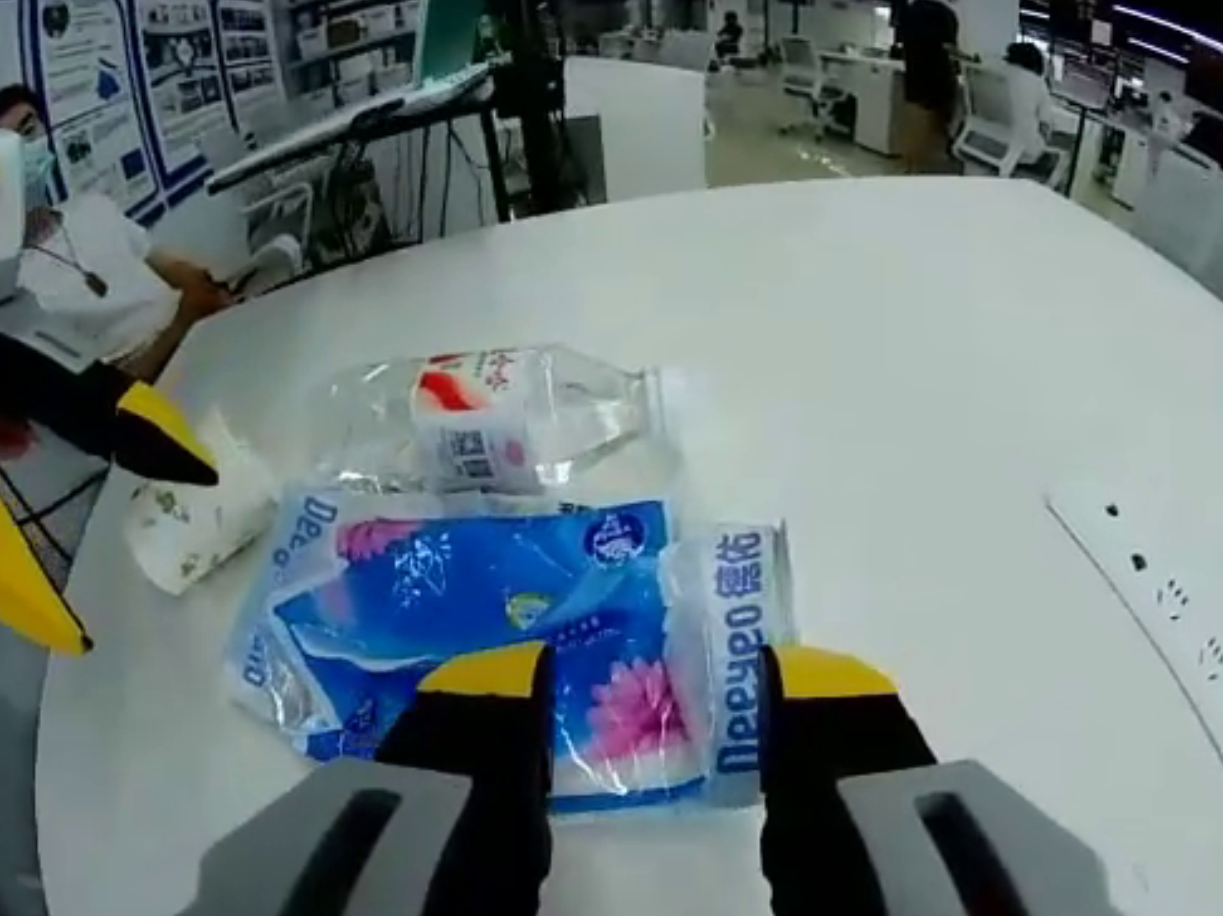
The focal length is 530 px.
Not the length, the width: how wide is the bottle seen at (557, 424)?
6 cm

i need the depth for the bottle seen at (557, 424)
21 cm

